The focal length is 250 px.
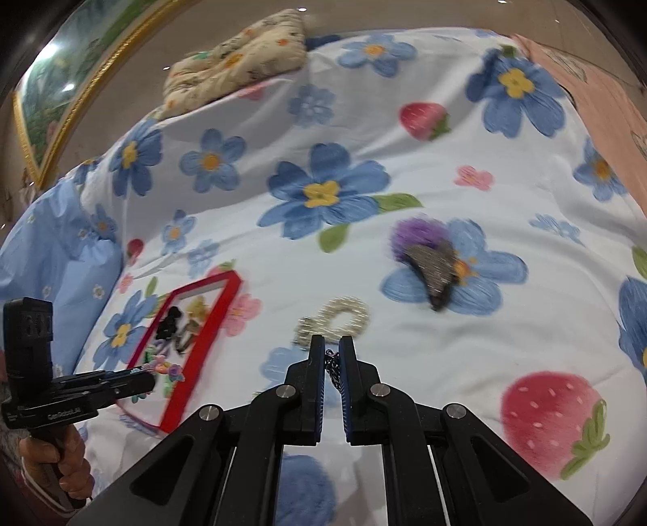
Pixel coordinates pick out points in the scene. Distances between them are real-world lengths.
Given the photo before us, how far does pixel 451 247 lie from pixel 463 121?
0.378m

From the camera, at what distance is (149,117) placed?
1.599ft

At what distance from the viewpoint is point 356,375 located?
86mm

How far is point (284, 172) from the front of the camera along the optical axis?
0.531 metres

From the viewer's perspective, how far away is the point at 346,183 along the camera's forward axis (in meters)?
0.491

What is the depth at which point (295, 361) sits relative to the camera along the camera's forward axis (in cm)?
26.1

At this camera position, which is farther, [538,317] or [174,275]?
[174,275]

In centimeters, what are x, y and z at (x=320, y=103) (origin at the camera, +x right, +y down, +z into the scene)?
(-1.7, -38.9, 45.8)

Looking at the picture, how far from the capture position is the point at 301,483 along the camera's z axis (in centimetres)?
14.1

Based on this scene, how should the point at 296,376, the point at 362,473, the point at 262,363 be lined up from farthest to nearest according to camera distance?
the point at 262,363, the point at 362,473, the point at 296,376

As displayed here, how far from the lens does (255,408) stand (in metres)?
0.069

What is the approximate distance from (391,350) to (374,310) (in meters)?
0.054

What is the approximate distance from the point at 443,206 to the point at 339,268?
0.667ft

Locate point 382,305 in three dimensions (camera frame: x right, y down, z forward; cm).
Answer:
(6.0, 3.1, 27.0)

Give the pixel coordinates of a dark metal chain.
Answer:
(332, 366)

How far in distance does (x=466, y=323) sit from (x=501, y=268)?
9.4 centimetres

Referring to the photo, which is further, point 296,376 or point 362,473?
point 362,473

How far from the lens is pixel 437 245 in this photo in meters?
0.273
